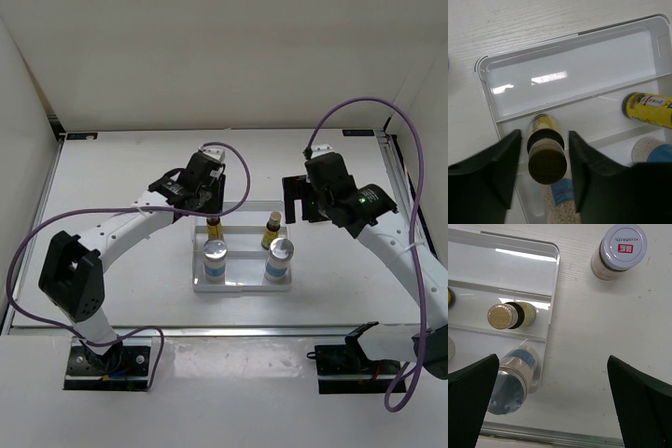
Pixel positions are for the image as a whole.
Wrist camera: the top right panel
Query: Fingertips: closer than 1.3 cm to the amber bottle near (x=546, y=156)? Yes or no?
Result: no
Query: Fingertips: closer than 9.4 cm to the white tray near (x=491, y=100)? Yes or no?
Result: no
